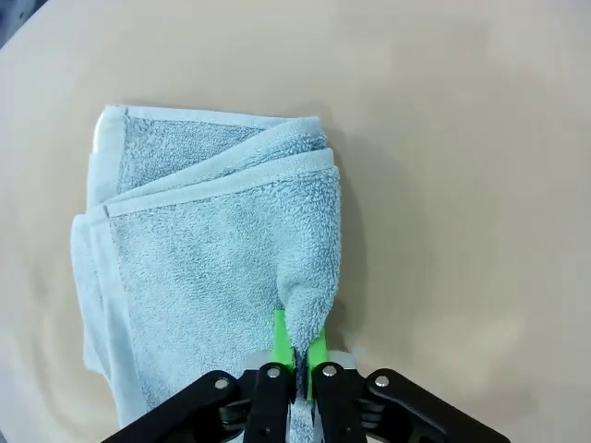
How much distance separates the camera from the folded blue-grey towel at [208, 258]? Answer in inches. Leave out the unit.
6.0

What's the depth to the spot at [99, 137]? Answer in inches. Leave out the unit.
7.0

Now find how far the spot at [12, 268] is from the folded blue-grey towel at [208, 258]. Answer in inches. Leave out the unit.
10.5

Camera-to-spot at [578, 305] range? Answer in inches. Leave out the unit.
4.9

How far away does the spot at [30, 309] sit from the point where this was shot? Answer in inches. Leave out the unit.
9.7

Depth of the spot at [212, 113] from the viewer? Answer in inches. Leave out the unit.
6.3

